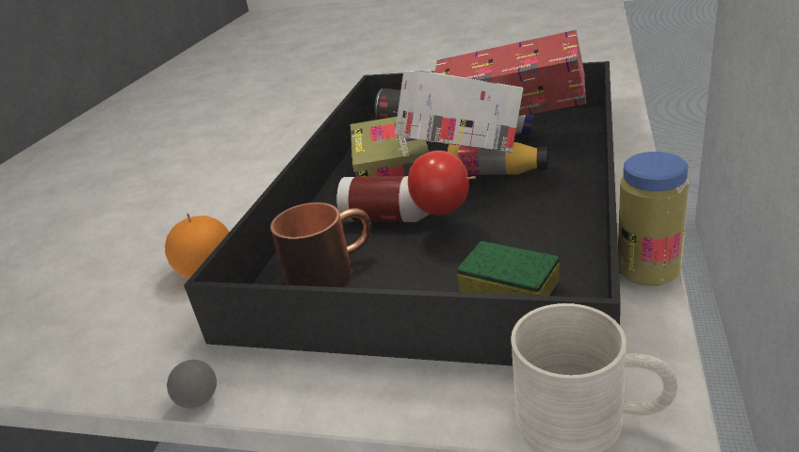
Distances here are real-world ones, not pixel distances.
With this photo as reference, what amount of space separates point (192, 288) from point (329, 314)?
5.47 inches

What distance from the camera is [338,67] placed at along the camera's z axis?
144.1 cm

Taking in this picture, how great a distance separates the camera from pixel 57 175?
1125mm

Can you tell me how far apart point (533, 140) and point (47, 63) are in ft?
3.260

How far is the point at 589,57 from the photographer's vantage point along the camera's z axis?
1.261 meters

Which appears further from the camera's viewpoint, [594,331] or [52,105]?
[52,105]

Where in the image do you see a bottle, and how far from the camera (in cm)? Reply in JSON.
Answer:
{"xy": [379, 199], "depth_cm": 78.9}

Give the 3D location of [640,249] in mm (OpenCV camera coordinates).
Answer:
(231, 22, 627)

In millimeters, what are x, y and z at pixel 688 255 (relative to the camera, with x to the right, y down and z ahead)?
(895, 92, 2028)

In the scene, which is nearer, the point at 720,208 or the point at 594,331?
the point at 594,331

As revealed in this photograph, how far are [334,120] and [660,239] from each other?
1.726 ft

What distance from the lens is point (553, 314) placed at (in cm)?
52.0

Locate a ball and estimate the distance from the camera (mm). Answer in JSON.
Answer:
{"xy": [191, 383], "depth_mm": 569}

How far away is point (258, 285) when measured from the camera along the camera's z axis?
0.613 metres

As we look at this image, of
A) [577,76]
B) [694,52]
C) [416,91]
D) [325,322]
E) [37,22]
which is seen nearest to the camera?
[325,322]

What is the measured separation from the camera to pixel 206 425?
573 millimetres

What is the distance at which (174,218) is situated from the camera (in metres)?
0.922

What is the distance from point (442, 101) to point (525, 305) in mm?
317

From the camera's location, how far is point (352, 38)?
1640mm
